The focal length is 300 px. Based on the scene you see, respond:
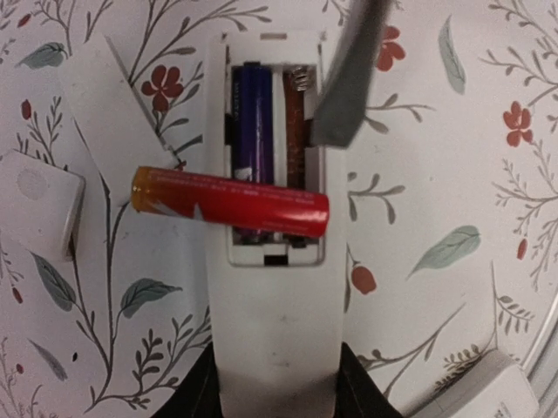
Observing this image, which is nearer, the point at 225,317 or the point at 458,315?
the point at 225,317

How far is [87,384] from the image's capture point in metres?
0.10

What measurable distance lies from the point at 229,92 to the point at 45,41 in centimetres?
9.7

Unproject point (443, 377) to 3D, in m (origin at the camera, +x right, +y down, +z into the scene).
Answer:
(0.068, 0.071, 0.095)

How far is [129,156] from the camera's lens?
3.46 inches

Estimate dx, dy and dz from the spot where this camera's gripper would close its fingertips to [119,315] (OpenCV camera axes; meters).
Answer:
(-0.059, -0.011, 0.001)

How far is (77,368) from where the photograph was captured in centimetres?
9.8

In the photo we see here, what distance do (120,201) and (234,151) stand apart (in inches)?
1.82

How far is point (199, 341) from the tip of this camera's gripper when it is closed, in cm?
2.8

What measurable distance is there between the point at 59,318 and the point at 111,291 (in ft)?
0.12

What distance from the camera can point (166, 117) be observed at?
0.292 ft

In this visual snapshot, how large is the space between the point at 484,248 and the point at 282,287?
0.08 metres

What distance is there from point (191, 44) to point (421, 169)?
0.284 ft

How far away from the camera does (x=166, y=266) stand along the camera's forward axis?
0.09 metres

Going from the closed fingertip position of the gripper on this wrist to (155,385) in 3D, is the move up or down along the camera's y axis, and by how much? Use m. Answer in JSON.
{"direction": "down", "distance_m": 0.020}

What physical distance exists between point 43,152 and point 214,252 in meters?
0.09

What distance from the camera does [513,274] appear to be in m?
0.09

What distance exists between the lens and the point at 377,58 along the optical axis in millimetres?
86

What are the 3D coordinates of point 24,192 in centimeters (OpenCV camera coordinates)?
(-10.1, -0.5, 8.9)

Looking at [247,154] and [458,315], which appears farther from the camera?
[458,315]

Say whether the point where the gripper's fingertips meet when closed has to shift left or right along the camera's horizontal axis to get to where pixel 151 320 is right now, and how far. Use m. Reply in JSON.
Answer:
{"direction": "left", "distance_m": 0.045}

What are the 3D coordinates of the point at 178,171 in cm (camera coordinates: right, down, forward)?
(-2.2, -0.7, 6.3)

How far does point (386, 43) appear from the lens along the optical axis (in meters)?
0.09

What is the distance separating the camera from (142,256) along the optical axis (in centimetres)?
9.3
